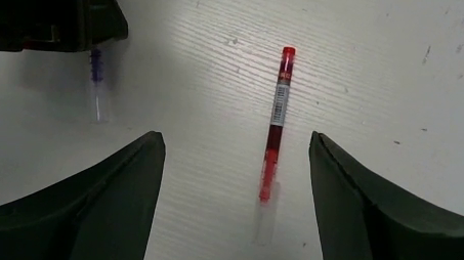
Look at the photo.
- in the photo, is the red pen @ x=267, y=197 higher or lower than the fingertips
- In the photo, the red pen @ x=267, y=197 appears lower than the fingertips.
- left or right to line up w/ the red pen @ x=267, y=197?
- Right, no doubt.
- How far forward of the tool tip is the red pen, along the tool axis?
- About 4.5 cm.
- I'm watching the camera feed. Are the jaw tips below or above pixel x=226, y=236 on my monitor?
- In the camera image, the jaw tips are above pixel x=226, y=236.
